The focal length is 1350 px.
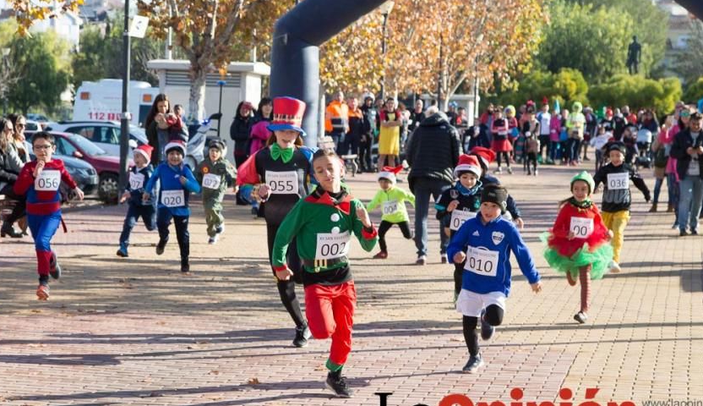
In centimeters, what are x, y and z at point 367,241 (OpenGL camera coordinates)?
(10, -25, -894)

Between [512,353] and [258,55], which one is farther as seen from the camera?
[258,55]

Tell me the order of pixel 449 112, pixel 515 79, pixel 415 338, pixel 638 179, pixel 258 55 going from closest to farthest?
1. pixel 415 338
2. pixel 638 179
3. pixel 449 112
4. pixel 258 55
5. pixel 515 79

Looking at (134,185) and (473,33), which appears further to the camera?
(473,33)

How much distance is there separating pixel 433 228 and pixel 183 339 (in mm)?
10604

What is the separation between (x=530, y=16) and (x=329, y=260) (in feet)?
156

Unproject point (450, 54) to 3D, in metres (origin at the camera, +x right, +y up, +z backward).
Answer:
(3.96, 5.92, -53.94)

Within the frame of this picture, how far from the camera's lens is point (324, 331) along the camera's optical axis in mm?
8625

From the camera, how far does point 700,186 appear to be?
20.3 metres

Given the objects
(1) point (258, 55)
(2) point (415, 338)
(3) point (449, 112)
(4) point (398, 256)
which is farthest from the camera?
(1) point (258, 55)

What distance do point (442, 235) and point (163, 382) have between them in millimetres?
6772

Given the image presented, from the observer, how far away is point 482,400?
8.41 m

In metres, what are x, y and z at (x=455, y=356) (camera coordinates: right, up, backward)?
(0.78, -1.14, -10.03)

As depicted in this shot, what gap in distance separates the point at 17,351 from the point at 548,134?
34.5m

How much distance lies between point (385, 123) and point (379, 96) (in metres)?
25.4

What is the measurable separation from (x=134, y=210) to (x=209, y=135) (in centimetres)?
1249

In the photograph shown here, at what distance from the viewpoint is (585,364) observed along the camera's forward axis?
31.8 feet

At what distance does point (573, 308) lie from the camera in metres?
12.8

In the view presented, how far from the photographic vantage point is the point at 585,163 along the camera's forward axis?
4658 centimetres

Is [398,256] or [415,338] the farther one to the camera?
[398,256]

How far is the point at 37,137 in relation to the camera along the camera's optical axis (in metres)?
13.1

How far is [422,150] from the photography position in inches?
619

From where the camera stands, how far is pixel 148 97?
44459 millimetres
